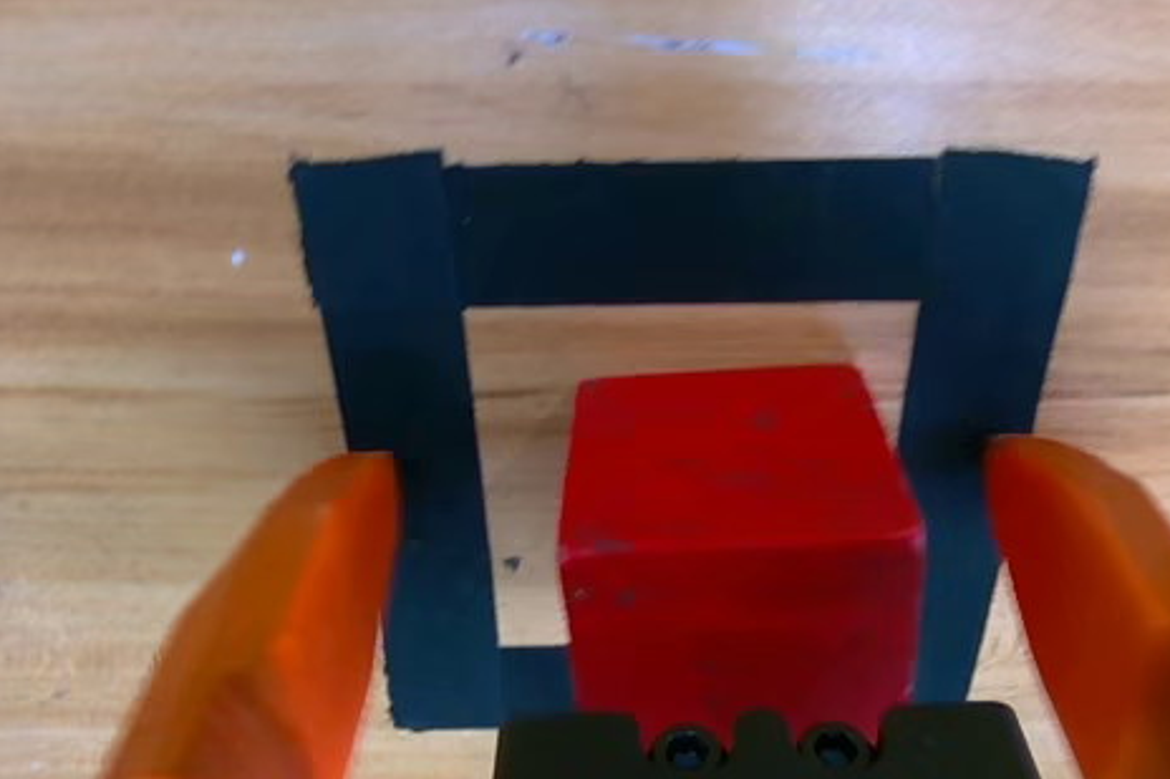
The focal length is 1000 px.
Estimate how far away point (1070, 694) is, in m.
0.11
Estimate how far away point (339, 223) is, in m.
0.13
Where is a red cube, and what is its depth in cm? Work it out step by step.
Position in the image: (737, 528)
Edges: (558, 562), (923, 542)
Size in the image = √((923 − 558)² + (562 − 542)²) = 366 px
True size ≈ 3.9 cm
Depth = focal length × true size / size in the image = 1000 × 3.9 / 366 = 10.7 cm
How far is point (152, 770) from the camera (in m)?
0.08
